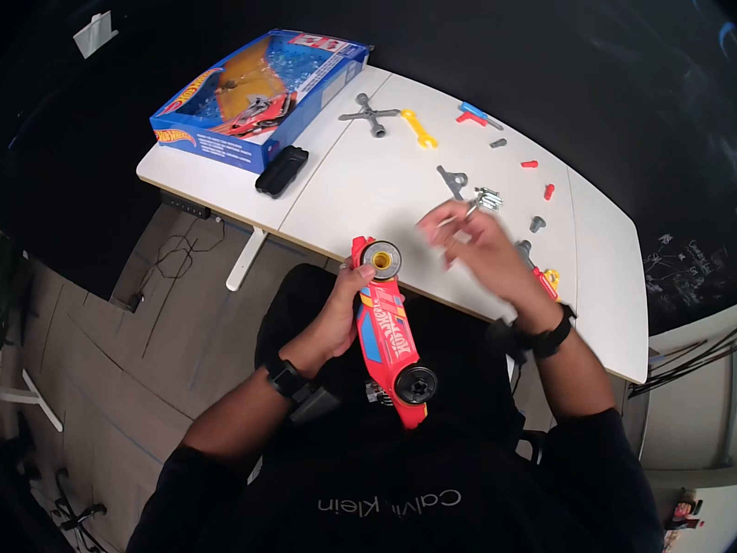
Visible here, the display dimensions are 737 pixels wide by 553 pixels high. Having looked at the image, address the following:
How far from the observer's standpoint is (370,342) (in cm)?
30.9

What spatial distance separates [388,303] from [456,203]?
0.130 meters

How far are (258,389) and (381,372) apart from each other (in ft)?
0.488

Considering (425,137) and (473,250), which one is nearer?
(473,250)

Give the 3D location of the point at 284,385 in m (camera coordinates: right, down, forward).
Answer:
(-0.100, 0.128, 0.307)

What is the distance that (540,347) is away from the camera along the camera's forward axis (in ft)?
0.905

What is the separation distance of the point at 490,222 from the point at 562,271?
0.386m

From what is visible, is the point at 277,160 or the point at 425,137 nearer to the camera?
the point at 277,160

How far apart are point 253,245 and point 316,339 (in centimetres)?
94.9

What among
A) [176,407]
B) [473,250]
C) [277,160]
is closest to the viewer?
[473,250]

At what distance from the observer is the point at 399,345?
30.3 centimetres

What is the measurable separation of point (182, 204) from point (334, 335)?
420 mm

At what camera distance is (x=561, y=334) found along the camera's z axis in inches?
10.19

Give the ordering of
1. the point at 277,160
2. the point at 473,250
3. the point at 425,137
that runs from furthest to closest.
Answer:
the point at 425,137 → the point at 277,160 → the point at 473,250

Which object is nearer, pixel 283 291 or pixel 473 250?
pixel 473 250

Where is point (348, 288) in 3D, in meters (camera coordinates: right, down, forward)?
(-0.020, 0.012, 0.285)

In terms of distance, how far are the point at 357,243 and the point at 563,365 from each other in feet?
0.926

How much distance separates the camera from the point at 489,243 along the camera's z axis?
0.862ft

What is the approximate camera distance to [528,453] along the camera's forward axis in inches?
15.35

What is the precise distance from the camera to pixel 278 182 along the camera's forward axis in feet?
1.425

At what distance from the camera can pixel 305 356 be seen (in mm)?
312

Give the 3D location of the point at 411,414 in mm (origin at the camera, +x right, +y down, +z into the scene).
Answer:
(49, 163, 304)

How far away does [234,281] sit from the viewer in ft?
3.489
